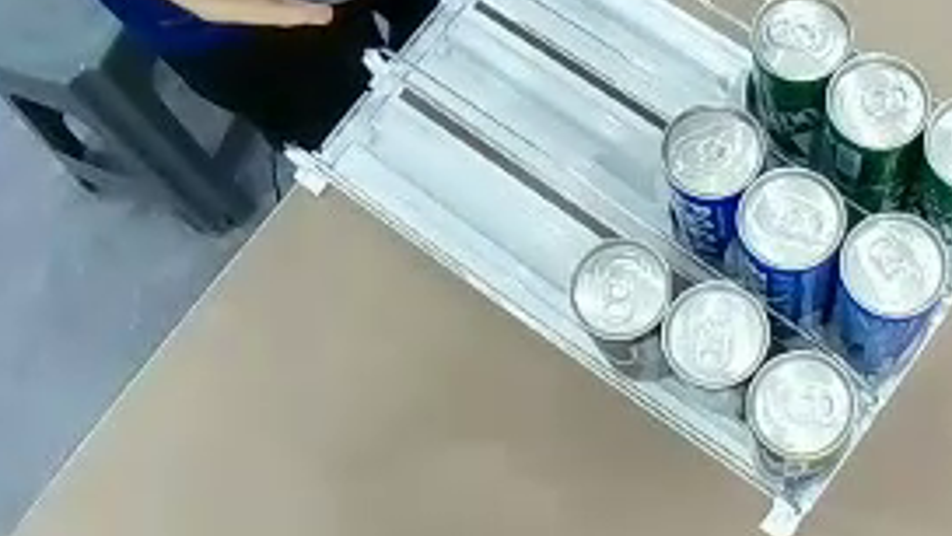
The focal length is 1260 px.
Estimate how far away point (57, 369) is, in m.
1.767
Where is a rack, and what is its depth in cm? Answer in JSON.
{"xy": [498, 145], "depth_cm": 78.0}
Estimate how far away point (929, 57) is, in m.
0.754
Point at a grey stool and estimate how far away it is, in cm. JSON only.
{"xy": [40, 33], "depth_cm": 146.9}
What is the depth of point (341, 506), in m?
0.731
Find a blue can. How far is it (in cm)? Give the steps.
Pixel: (785, 215)
Opposite edges: (740, 248), (838, 248)
Apparent span = 838 - 740 = 98 px
Actual span ≈ 4.6 cm
Depth = focal length · actual span / apparent span = 1260 · 4.6 / 98 = 59.1 cm
